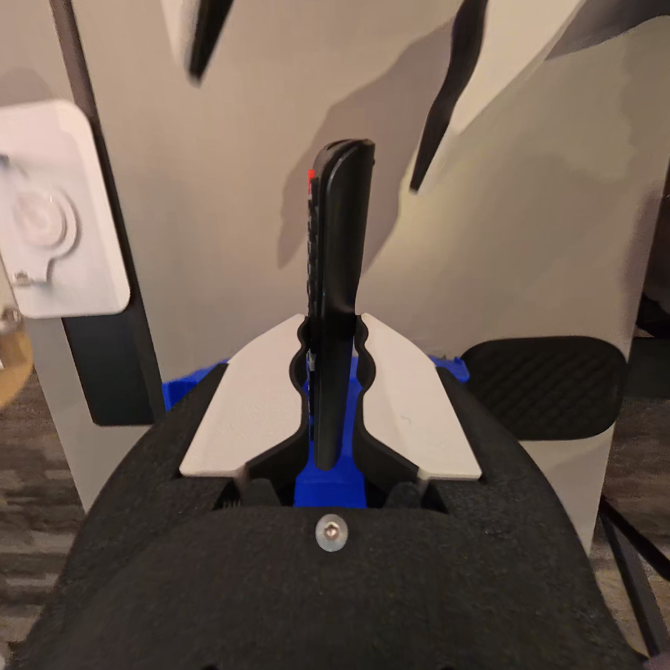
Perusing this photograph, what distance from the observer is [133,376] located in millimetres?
380

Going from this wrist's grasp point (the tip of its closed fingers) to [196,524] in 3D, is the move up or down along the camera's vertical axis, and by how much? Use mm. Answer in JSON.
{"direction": "down", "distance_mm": 41}

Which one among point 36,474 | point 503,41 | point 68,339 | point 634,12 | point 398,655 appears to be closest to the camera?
point 398,655

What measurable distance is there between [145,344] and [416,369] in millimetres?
387

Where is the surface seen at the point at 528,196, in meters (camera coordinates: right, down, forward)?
(0.200, -0.143, 0.292)

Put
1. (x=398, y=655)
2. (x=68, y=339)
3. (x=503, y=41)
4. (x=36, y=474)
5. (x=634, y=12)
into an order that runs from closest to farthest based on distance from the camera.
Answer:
(x=398, y=655)
(x=503, y=41)
(x=634, y=12)
(x=68, y=339)
(x=36, y=474)

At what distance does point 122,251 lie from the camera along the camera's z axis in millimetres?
339

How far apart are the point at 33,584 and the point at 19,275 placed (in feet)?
7.982

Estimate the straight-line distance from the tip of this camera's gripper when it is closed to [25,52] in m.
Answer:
0.454

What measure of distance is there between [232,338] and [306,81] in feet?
0.941

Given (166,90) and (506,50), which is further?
(166,90)

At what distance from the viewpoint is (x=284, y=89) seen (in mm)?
284

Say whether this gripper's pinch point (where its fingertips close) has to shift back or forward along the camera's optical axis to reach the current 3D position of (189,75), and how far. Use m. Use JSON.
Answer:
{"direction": "back", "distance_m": 0.068}

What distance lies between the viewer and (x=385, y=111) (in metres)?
0.282

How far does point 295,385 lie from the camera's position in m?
0.086

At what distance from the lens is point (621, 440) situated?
1105mm

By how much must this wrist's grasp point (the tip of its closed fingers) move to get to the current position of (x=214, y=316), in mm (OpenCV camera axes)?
(-149, -15, 206)

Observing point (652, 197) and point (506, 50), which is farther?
point (652, 197)

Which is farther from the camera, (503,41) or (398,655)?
(503,41)

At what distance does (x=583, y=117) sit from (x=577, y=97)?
19 millimetres

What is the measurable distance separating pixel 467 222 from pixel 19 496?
2326 millimetres

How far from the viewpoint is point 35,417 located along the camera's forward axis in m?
1.310

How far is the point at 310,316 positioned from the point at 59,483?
2029mm

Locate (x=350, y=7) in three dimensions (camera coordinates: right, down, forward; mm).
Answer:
(14, -307, 264)

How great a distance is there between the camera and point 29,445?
1.359m

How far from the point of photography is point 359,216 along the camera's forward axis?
9.8 centimetres

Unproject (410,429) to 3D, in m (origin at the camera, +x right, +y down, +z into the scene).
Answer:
(0.020, 0.024, 0.073)
